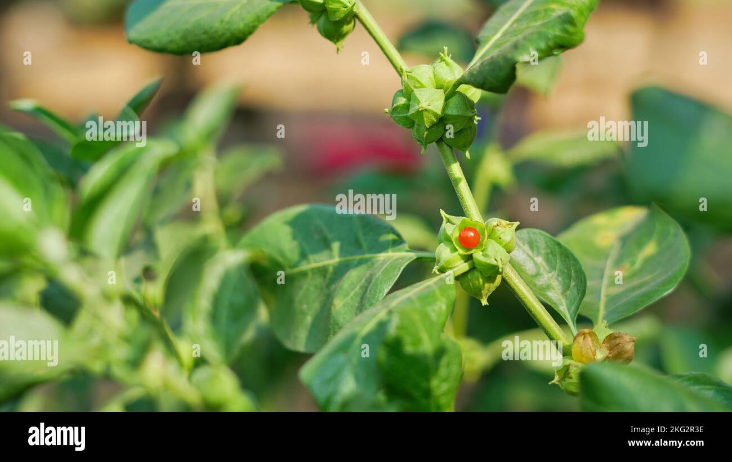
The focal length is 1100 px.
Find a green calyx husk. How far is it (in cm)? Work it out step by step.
Location: (480, 284)
Opposite edges: (458, 278), (495, 288)
Size in the image = sqrt((495 - 458)^2 + (288 - 278)^2) = 38 px
Real size: about 1.2 cm
Distance from the camera = focal length * real size / size in the image = 1100 * 1.2 / 38 = 34.7 cm
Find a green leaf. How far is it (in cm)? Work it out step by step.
Location: (322, 269)
Opposite edges: (261, 292), (403, 240)
Size in the image = sqrt((403 - 261)^2 + (292 - 240)^2) = 151 px
Real size: about 5.1 cm
Distance from the camera = focal length * real size / size in the image = 1100 * 5.1 / 151 = 37.2 cm
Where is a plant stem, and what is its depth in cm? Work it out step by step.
Location: (536, 308)
Opposite edges: (504, 268), (571, 353)
Size in the image = sqrt((571 - 504)^2 + (353 - 268)^2) = 108 px
Real size: about 3.2 cm
Distance from the camera = focal length * real size / size in the image = 1100 * 3.2 / 108 = 32.6 cm
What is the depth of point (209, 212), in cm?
53.3
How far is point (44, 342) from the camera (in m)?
0.42
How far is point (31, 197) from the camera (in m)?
0.43
